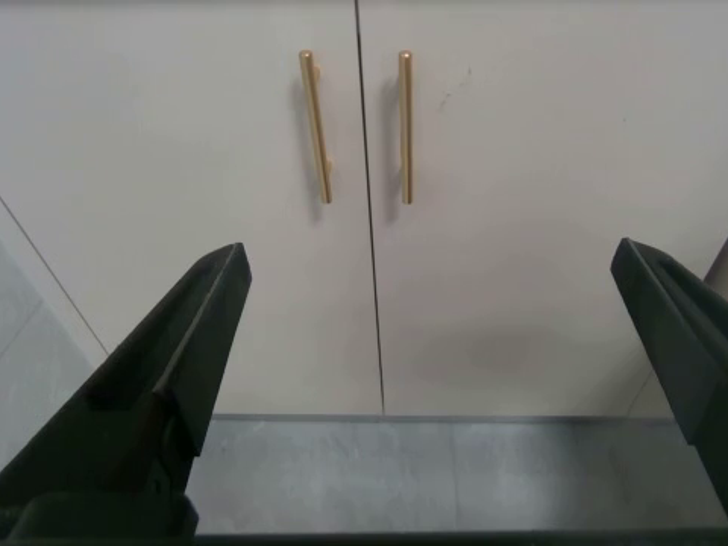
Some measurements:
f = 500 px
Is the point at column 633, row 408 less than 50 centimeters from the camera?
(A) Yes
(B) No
B
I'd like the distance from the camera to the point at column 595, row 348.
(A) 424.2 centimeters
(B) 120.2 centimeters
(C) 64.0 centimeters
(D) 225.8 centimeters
C
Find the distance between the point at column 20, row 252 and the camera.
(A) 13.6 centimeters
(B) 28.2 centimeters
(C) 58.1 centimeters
C
